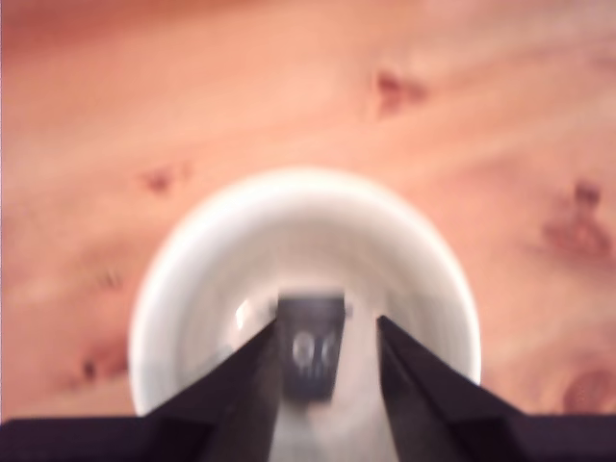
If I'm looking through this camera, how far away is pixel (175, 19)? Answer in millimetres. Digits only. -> 268
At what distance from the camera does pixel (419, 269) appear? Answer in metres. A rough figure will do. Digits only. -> 0.17
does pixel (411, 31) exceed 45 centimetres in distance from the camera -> no
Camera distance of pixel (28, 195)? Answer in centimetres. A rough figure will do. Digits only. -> 22
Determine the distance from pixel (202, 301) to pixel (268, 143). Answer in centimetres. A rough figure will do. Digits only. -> 10
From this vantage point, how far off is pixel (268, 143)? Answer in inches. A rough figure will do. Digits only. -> 10
